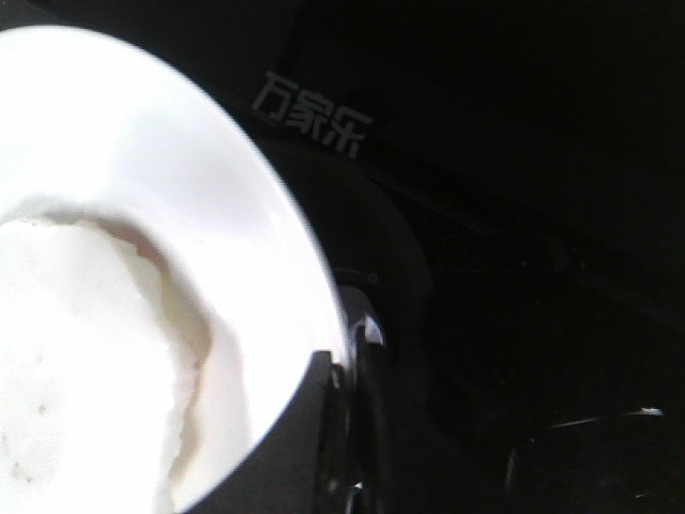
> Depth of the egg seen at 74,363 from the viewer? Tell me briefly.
Approximately 16.0 cm.
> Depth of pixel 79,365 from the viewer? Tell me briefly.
Approximately 16.0 cm.
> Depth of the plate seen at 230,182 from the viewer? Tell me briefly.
Approximately 15.1 cm.
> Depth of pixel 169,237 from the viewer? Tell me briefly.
Approximately 16.2 cm.
